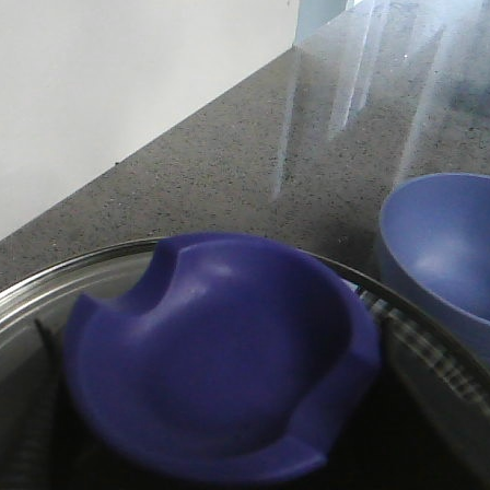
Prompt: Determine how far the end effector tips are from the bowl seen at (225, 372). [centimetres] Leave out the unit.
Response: 1.1

